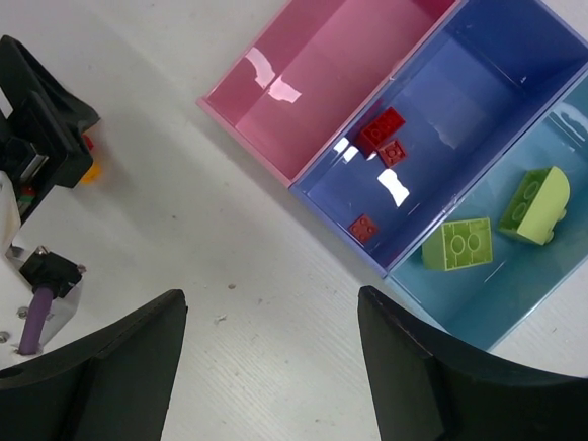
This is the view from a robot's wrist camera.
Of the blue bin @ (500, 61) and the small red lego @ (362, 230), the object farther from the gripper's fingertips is the blue bin.
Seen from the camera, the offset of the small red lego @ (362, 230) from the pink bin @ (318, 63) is 0.03 metres right, 0.12 metres down and 0.00 metres forward.
